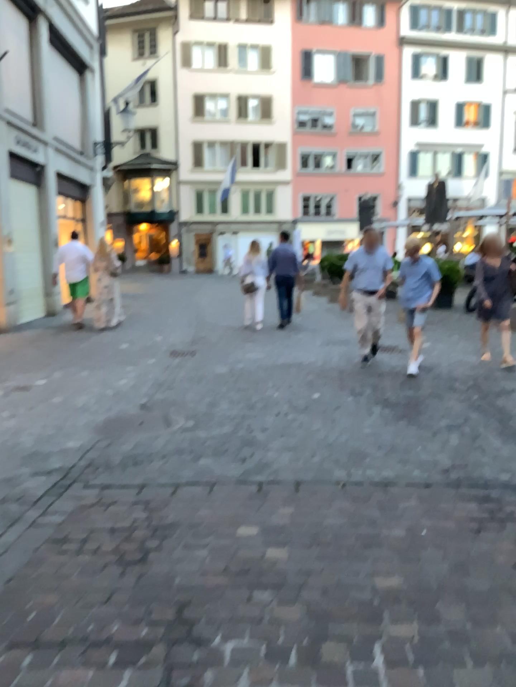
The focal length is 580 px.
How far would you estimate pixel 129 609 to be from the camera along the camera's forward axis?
83.5 inches

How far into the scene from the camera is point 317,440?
12.9ft

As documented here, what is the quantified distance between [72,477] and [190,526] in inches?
42.1

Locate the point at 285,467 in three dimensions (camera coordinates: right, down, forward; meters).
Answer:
(0.17, 0.79, 3.47)

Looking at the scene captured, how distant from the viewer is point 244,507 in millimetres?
2922

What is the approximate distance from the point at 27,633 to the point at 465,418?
10.9 ft

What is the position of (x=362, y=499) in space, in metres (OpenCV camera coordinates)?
(0.55, 0.85, 2.99)

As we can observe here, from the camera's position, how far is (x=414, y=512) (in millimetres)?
2820

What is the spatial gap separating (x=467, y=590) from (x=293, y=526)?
2.70 ft

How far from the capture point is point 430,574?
2.27m

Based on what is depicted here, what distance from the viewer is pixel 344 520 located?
2.74 m

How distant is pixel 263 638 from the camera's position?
1916 millimetres

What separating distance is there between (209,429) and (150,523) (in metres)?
1.49

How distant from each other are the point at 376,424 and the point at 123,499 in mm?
1970

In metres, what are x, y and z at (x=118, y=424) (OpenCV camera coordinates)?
(-1.08, 0.69, 4.49)

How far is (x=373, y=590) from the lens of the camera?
216cm

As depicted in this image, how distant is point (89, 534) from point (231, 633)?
1.06 meters

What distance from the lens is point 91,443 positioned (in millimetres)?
4078
